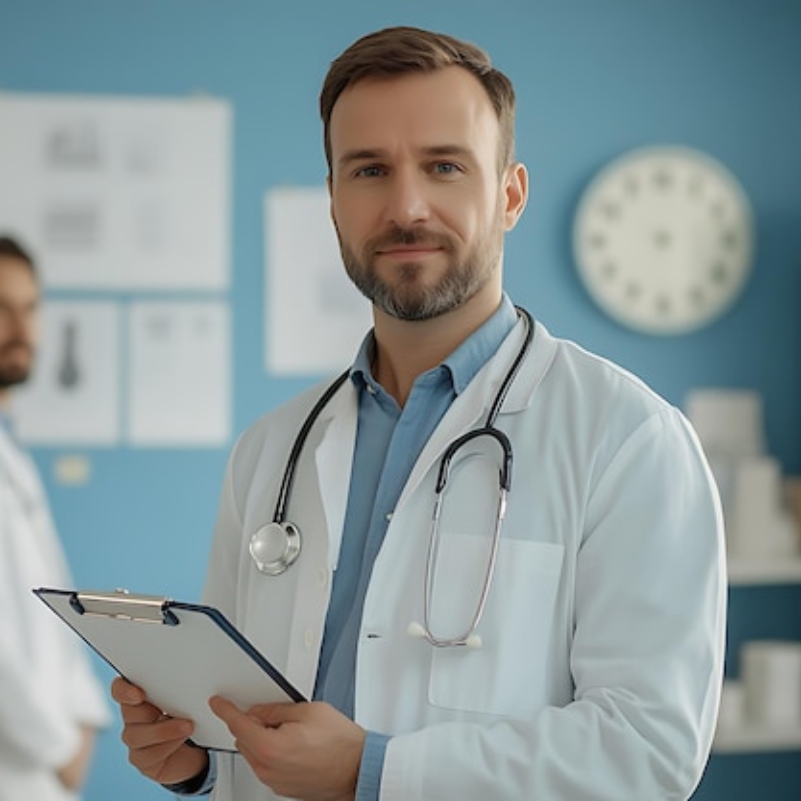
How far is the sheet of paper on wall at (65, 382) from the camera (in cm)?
412.1
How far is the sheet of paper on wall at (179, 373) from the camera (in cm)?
414.1
